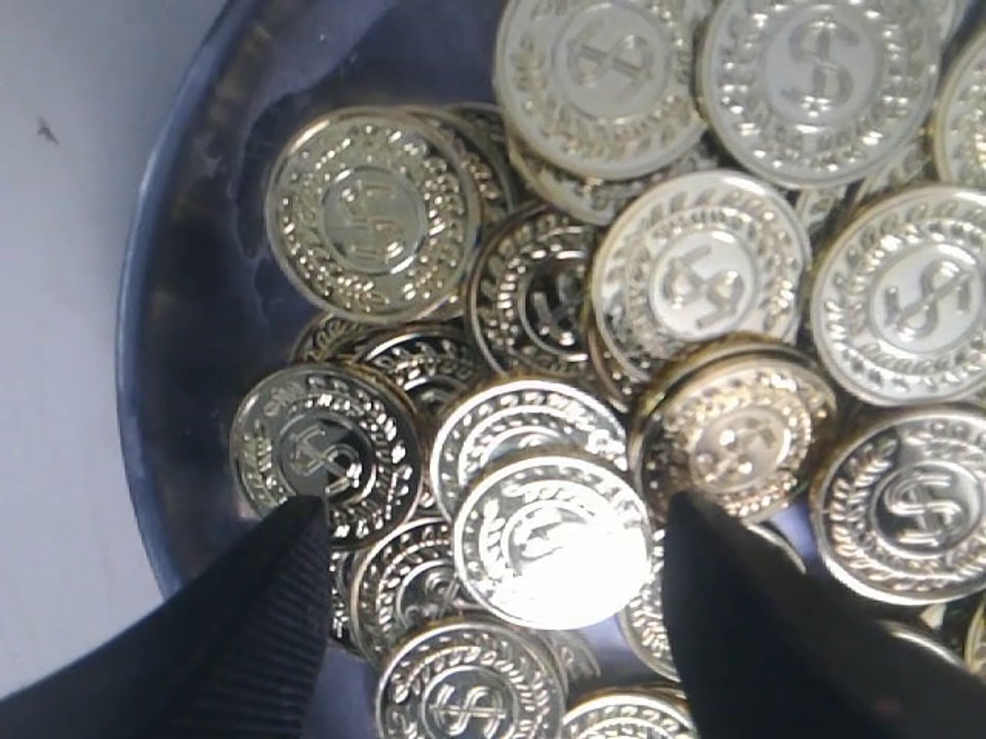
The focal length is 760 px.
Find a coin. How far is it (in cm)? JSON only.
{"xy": [812, 88], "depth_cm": 11.1}
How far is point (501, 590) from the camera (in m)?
0.132
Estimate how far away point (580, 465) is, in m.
0.124
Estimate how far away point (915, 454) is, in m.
0.120
